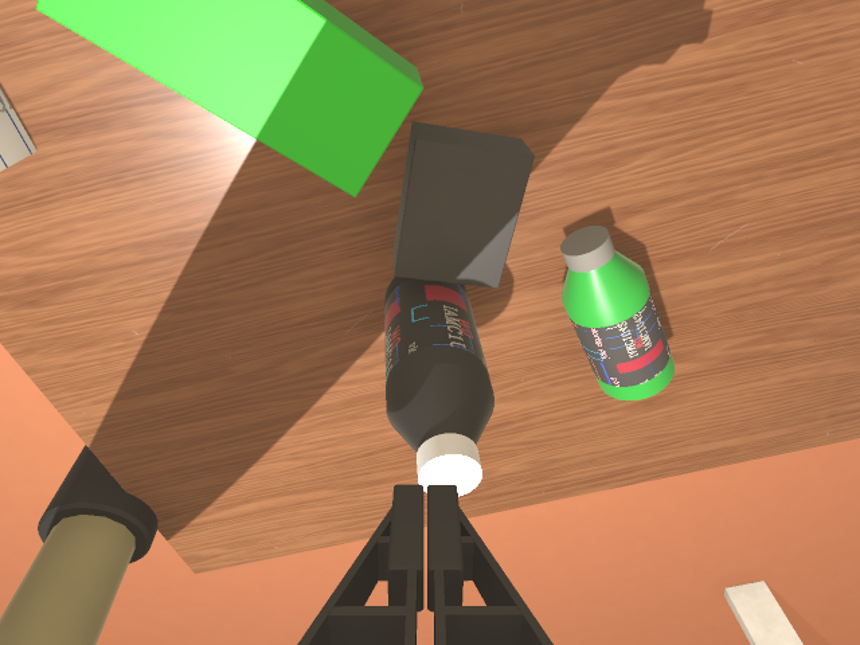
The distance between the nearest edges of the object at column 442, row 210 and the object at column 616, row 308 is 1.4 inches.
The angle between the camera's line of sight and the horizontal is 56°.
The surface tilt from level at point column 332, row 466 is 0°.
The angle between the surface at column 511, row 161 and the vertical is 89°.
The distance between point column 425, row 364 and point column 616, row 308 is 5.2 inches.
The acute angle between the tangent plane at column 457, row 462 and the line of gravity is 90°.
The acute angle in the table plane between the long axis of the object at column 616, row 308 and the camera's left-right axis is 63°.
